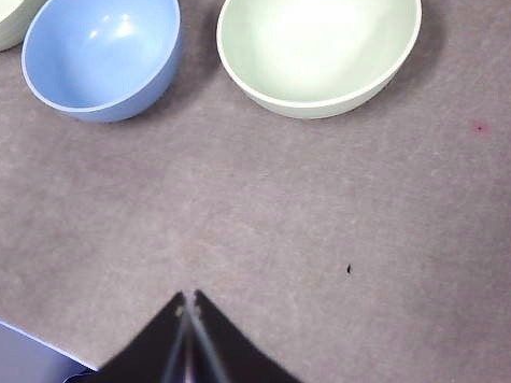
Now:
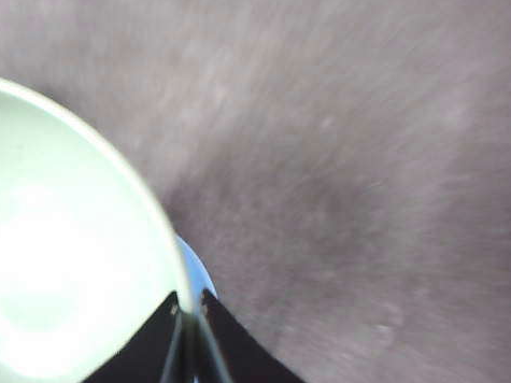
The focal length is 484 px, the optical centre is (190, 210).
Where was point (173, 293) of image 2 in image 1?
on the gripper
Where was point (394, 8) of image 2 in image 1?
out of view
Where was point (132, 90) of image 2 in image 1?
out of view
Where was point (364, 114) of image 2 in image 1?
out of view
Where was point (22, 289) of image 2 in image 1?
out of view
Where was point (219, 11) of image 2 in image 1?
out of view
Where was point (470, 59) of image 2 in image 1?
out of view
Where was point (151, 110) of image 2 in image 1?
out of view
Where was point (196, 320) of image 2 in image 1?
on the gripper
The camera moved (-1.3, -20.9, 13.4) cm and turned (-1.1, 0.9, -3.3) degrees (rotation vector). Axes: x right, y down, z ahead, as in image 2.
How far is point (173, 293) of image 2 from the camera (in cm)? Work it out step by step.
Match in image 1: it moves with the camera, so can't triangulate
Depth ≈ 12.8 cm
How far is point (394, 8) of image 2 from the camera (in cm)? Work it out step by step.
Match in image 1: out of view, so can't triangulate
Depth ≈ 32.7 cm
